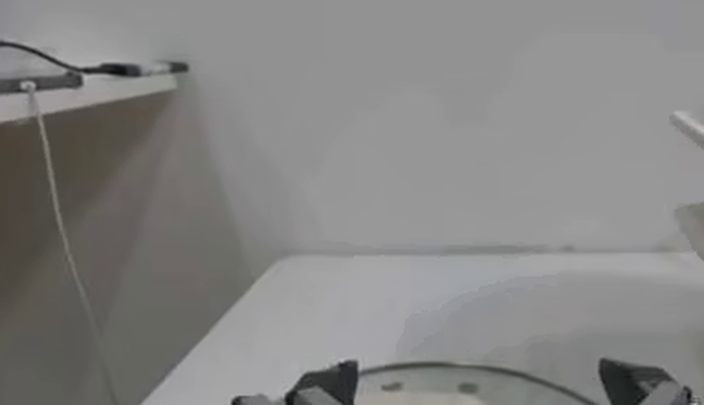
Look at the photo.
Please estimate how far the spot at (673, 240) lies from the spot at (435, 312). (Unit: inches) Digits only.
11
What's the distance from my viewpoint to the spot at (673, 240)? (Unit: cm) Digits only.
61
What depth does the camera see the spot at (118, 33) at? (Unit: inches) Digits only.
28
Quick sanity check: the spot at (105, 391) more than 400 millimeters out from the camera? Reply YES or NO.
YES.
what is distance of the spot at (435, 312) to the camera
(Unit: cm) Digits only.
54
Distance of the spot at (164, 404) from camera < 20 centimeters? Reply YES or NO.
NO.
